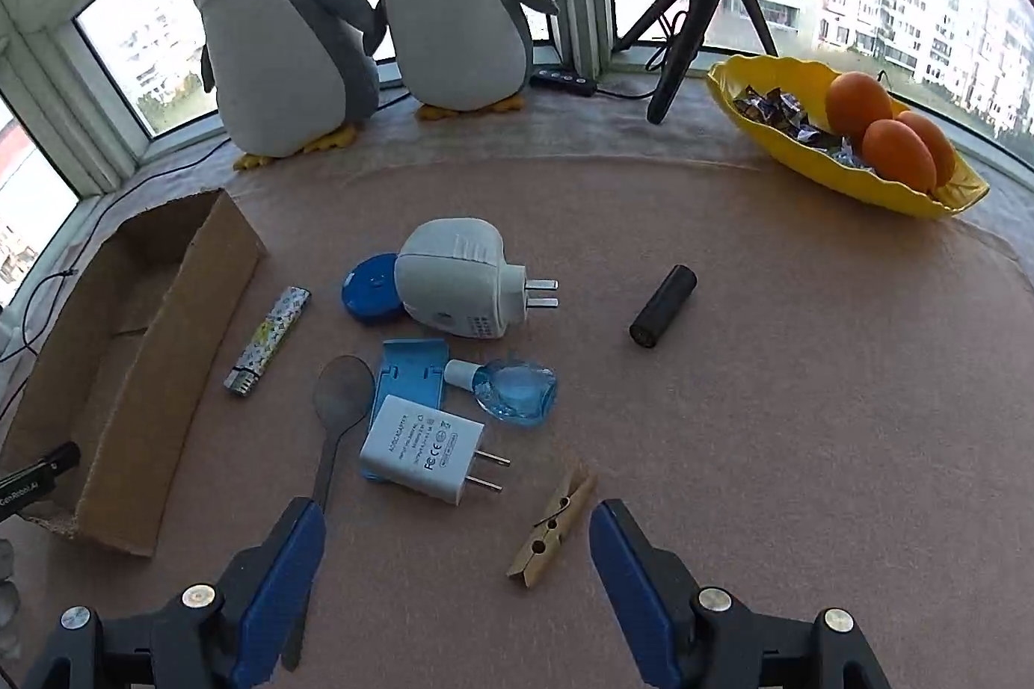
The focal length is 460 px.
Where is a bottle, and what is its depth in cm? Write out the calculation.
Pixel: (517, 392)
Endpoints: (492, 414), (505, 361)
Apparent size = √((505 − 492)² + (414 − 361)²) = 55 px
True size ≈ 2.7 cm
Distance from the camera = focal length × true size / apparent size = 460 × 2.7 / 55 = 22.6 cm
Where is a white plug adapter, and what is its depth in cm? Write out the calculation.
Pixel: (417, 446)
Endpoints: (423, 493), (451, 414)
Apparent size = √((451 − 423)² + (493 − 414)²) = 84 px
True size ≈ 3.6 cm
Distance from the camera = focal length × true size / apparent size = 460 × 3.6 / 84 = 19.7 cm
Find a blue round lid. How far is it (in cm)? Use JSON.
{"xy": [368, 291], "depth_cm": 26.8}
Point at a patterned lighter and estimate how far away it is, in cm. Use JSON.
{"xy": [251, 365], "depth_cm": 26.6}
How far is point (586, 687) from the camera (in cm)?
15.4
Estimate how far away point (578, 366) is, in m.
0.227
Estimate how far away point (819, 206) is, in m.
0.243
